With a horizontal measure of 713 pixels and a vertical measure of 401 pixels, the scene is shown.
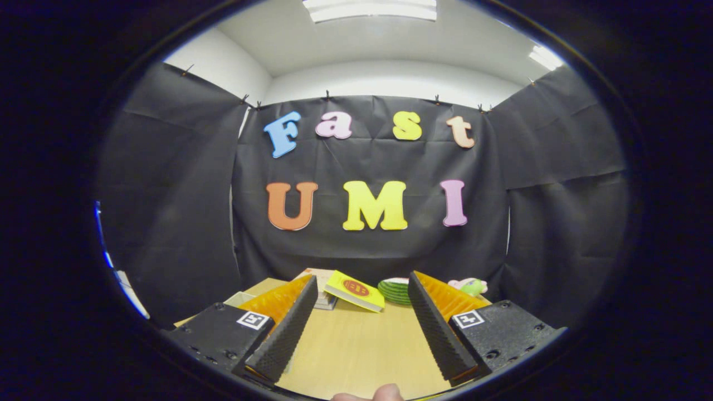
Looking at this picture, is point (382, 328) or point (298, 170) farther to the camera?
point (298, 170)

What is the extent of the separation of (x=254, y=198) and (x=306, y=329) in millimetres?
869

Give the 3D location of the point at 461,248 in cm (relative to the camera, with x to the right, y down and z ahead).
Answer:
(56.1, 27.0, 92.0)

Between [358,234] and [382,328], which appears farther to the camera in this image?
[358,234]

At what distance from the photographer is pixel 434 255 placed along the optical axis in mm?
923

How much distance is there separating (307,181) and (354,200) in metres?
0.292

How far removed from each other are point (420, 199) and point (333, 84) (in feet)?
3.910

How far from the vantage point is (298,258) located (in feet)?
3.071

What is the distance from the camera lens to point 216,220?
0.867 m

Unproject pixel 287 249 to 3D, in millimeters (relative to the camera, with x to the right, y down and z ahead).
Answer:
(-431, 269, 943)

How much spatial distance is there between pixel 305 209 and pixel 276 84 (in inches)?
55.46

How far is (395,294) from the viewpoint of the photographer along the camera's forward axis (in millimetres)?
699

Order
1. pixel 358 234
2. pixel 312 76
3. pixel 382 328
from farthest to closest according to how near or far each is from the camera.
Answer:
pixel 312 76 → pixel 358 234 → pixel 382 328

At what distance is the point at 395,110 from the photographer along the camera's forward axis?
1007mm

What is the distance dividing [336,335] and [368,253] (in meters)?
0.525

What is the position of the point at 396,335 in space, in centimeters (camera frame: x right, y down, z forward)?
(10.6, 47.8, 44.7)

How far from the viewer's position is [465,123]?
988 mm

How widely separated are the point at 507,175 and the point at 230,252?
1936mm

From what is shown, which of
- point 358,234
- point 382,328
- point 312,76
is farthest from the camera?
point 312,76

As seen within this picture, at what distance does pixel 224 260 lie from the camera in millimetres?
882

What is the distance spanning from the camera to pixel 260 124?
40.51 inches

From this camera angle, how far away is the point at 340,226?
0.944m
